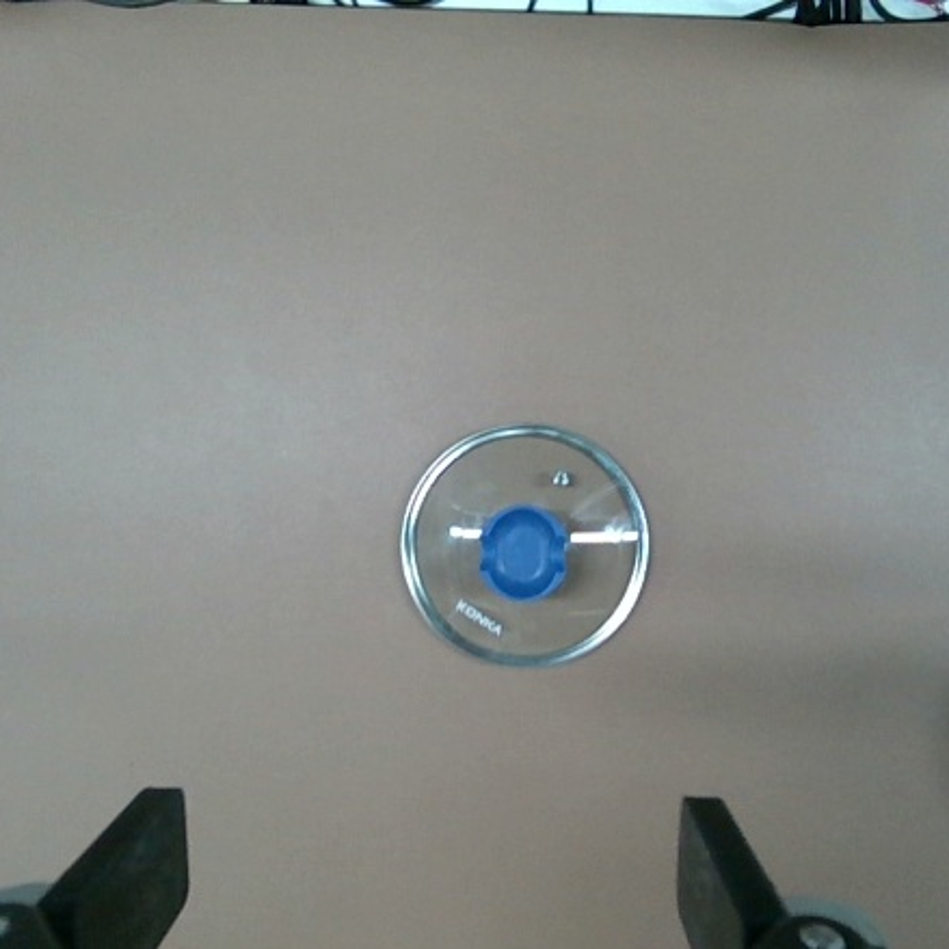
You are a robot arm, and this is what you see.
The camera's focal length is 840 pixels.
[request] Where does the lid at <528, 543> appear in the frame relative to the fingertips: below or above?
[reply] above
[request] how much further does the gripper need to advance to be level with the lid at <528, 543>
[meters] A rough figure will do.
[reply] ~0.38 m
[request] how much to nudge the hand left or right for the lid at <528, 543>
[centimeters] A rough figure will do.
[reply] right by 4 cm
